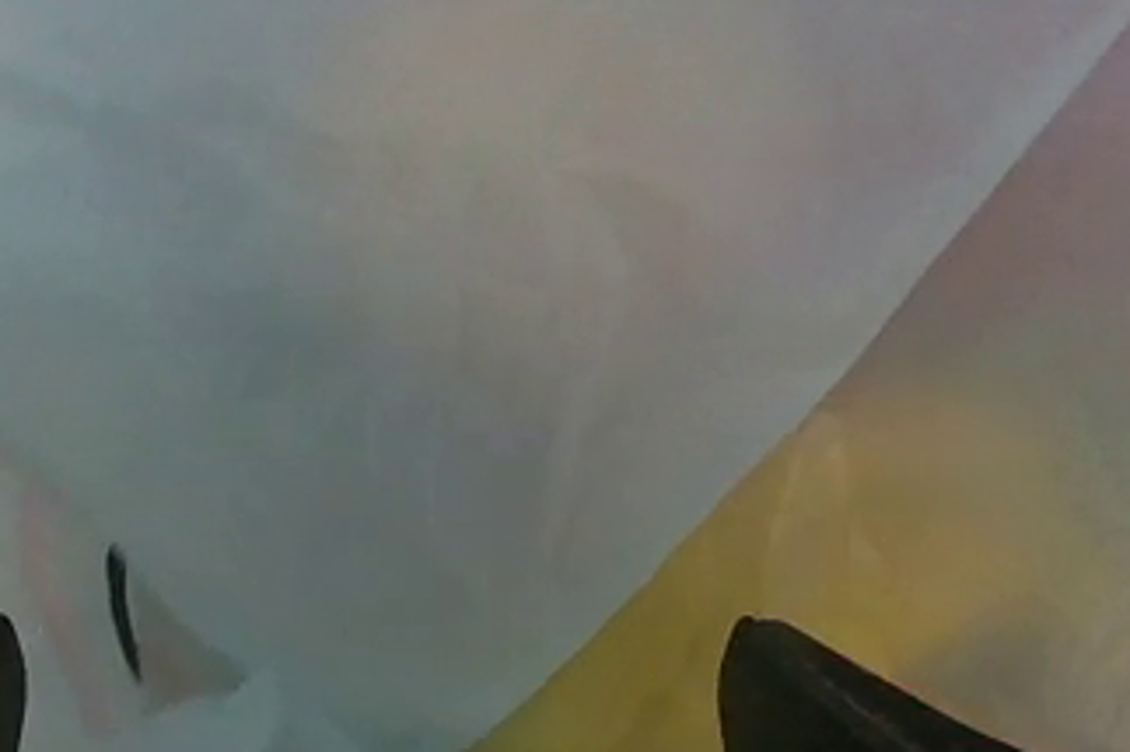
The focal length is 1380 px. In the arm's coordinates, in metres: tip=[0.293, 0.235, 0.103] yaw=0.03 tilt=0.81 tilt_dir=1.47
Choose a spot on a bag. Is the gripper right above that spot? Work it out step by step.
Bag: at (561, 159)
Spot straight below the gripper: (315, 563)
Error right in the image ≈ 0.041 m
Error up in the image ≈ 0.064 m
Image right, in the arm's axes = (cos(yaw), sin(yaw)) = (cos(0.03), sin(0.03)) = (1.000, 0.030)
Image up, in the arm's axes = (-sin(yaw), cos(yaw)) = (-0.030, 1.000)
Move = error right × image right + error up × image up = 0.041 × (1.000, 0.030) + 0.064 × (-0.030, 1.000) = (0.039, 0.065) m
Target = tip + move = (0.293, 0.235) + (0.039, 0.065) = (0.332, 0.300) m
Length of the move = √(0.039² + 0.065²) = 0.076 m
Lined up (within 0.02 m)? 0.076 ≥ 0.02, so no
